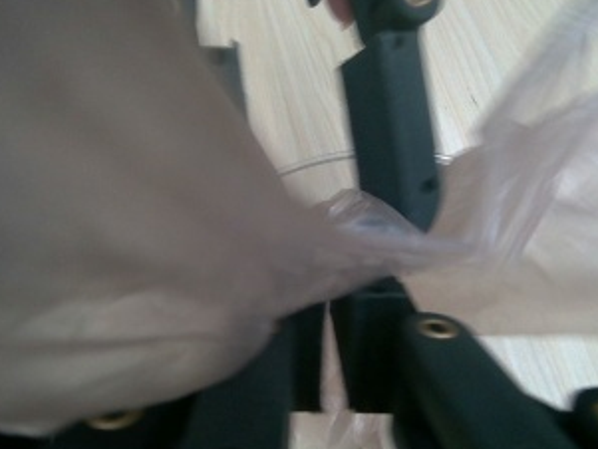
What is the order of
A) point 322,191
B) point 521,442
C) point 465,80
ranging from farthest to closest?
point 465,80 → point 322,191 → point 521,442

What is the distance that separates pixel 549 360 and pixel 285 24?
340mm

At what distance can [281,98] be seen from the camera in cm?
36.0

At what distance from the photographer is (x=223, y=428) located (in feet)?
0.17

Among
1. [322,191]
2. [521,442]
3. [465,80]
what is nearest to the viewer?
[521,442]

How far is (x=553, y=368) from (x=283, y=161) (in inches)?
9.07

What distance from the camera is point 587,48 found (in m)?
0.40

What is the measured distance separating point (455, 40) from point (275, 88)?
0.17 meters

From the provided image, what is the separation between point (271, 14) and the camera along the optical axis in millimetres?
398

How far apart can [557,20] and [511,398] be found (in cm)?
46.4

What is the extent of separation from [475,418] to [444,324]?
2.6 cm

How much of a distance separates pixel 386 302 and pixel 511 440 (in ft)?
0.11

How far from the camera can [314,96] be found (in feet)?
1.19

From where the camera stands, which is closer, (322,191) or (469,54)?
(322,191)

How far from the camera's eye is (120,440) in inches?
2.00

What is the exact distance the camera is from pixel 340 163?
1.102ft

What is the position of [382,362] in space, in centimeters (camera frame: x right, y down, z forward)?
(1.6, 2.6, 8.3)

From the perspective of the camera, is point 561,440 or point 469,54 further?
point 469,54

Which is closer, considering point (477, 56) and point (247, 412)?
point (247, 412)

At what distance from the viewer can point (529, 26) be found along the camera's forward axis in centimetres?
40.6

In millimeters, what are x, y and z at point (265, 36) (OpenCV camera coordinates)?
(-31, -169, 387)

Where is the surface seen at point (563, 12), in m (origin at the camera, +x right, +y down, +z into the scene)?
(0.248, -0.199, 0.415)

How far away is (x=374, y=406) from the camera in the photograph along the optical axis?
0.09 metres
